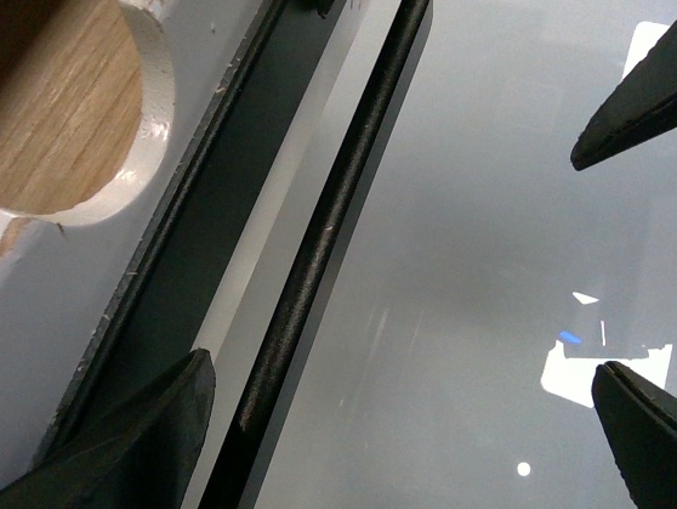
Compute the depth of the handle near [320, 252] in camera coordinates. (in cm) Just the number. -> 9.6
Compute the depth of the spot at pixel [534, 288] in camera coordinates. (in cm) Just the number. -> 25.5
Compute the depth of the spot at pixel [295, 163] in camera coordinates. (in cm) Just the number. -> 13.4
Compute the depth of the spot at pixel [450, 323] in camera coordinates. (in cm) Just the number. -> 25.6
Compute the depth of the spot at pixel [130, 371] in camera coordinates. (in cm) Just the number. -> 9.1
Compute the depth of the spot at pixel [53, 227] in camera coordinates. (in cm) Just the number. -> 7.3
